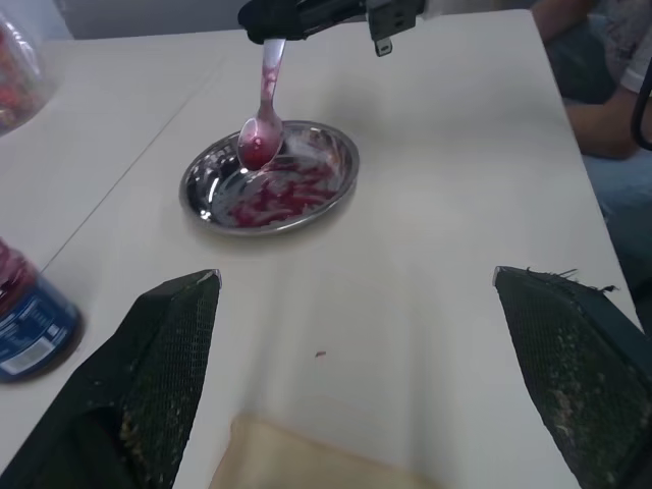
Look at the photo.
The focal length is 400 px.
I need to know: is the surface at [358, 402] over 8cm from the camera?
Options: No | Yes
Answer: Yes
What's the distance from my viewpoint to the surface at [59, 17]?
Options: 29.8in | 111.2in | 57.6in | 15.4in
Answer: 29.8in
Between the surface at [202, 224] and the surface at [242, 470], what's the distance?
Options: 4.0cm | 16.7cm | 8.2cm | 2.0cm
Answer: 16.7cm
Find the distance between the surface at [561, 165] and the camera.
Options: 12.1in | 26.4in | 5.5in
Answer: 12.1in
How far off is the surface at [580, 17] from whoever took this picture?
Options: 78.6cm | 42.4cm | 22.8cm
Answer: 78.6cm
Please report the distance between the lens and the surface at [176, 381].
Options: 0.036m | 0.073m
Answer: 0.073m
